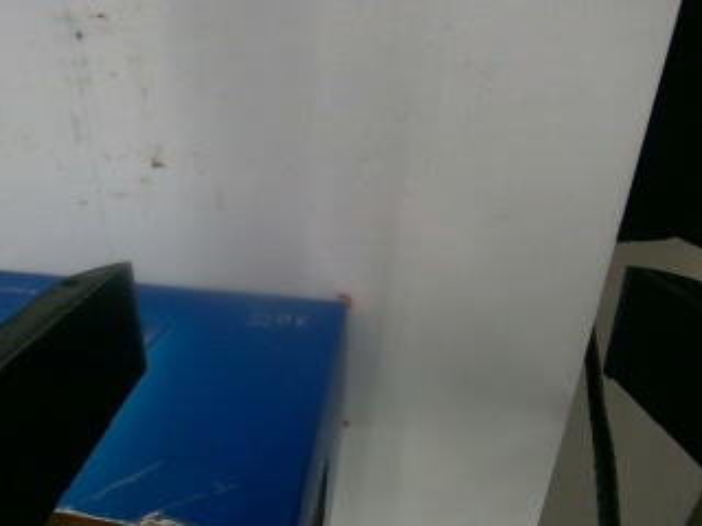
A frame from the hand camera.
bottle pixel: no bottle in this image
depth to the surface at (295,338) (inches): 10
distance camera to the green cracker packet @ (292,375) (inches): not in frame
